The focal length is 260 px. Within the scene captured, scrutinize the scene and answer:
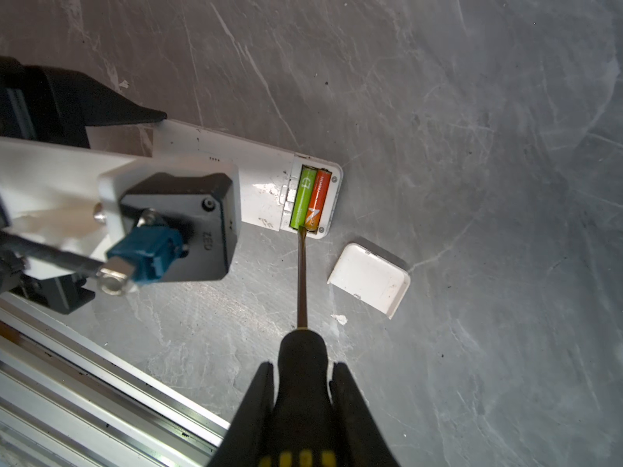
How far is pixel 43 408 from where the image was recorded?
233mm

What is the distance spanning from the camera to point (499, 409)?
0.721 feet

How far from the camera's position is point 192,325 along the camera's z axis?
0.722 ft

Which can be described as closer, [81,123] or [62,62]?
[81,123]

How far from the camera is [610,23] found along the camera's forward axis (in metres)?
0.19

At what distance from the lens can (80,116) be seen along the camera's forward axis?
4.51 inches

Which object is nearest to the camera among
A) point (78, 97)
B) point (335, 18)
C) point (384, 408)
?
point (78, 97)

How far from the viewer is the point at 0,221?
0.309ft

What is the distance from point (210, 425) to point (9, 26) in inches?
14.00

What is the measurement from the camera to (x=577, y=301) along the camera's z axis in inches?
8.29

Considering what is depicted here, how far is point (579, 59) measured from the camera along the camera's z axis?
19.5 centimetres

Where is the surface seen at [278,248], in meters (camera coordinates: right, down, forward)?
(-0.027, 0.011, 0.212)

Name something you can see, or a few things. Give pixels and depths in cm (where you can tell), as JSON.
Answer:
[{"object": "loose white battery cover", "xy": [370, 278], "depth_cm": 21.1}, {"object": "screwdriver", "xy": [302, 274]}]

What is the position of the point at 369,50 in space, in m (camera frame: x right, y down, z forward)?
(0.044, -0.131, 0.197)

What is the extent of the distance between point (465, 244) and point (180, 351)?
24.8cm

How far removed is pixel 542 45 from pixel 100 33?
34.0 cm

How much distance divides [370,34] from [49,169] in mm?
211

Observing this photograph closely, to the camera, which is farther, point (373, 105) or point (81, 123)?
point (373, 105)
